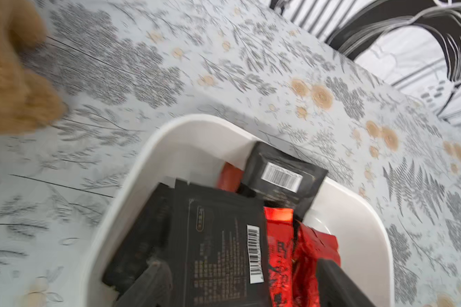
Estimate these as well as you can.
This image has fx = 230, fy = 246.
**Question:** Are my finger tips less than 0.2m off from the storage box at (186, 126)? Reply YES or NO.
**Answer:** YES

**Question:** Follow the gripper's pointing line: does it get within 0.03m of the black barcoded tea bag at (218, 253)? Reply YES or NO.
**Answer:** NO

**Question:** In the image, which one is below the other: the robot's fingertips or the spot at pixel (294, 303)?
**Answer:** the spot at pixel (294, 303)

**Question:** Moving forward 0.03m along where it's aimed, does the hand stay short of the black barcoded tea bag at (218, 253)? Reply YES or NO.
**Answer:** YES

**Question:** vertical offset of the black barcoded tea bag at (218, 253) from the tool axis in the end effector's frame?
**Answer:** down by 0.045m

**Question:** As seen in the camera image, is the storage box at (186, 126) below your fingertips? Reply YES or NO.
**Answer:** NO

